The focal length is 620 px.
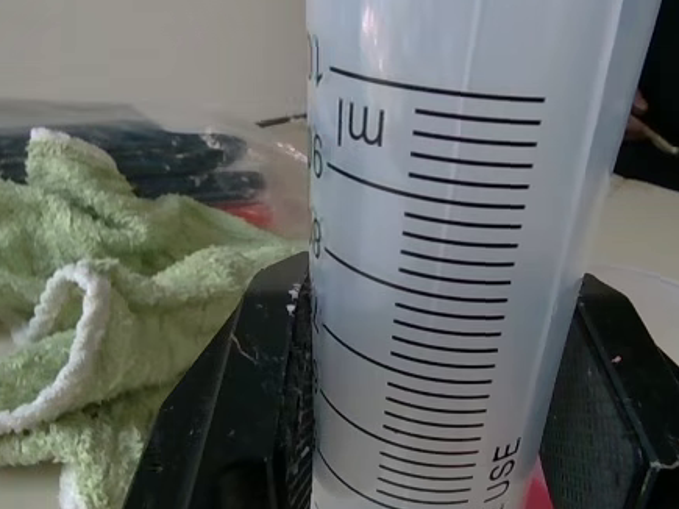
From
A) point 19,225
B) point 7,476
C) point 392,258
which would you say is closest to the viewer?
point 392,258

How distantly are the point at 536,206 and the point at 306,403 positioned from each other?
0.123 feet

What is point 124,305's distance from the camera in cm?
25.6

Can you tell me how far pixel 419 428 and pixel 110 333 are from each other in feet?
0.647

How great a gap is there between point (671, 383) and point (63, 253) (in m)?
0.338

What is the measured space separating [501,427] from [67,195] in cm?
33.3

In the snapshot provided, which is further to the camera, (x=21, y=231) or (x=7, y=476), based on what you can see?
(x=21, y=231)

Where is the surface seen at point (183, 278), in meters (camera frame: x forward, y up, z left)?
(0.297, -0.011, 0.074)

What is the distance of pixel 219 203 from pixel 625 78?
0.410 metres

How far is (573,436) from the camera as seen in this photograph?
73 mm

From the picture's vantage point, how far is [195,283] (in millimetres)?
292

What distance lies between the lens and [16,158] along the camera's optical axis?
0.387 m

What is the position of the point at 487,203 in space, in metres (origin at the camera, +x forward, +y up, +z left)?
(0.060, 0.005, -0.015)

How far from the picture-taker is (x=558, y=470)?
0.078m

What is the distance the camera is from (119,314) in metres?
0.251

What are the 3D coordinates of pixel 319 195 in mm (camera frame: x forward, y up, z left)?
(71, 7, 2)

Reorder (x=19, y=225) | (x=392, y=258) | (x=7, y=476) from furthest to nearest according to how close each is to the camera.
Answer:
(x=19, y=225) → (x=7, y=476) → (x=392, y=258)

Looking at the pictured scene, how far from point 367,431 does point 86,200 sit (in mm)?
311

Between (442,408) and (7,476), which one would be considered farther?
(7,476)

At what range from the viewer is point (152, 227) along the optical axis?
0.351 metres

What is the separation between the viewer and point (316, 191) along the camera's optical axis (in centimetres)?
7.1

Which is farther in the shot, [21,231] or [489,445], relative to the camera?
[21,231]

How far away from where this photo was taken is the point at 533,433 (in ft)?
0.262
